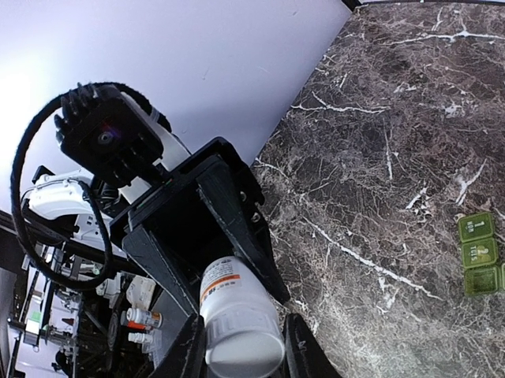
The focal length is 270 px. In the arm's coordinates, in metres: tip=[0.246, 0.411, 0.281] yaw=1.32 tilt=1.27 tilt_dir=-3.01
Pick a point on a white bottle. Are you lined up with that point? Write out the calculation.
White bottle: at (246, 348)
Going straight down, the gripper lands at: (246, 326)
Gap right in the image ≈ 0.008 m
Gap up in the image ≈ -0.009 m
Image right, in the arm's axes = (cos(yaw), sin(yaw)) = (cos(1.32), sin(1.32)) = (0.248, 0.969)
Image up, in the arm's axes = (-sin(yaw), cos(yaw)) = (-0.969, 0.248)
Move = gap right * image right + gap up * image up = 0.008 * (0.248, 0.969) + (-0.009) * (-0.969, 0.248) = (0.011, 0.006) m
Goal = tip + move = (0.246, 0.411) + (0.011, 0.006) = (0.257, 0.417) m
Length of the move = sqrt(0.011^2 + 0.006^2) = 0.013 m
Lined up (within 0.02 m)? 0.013 < 0.02, so yes
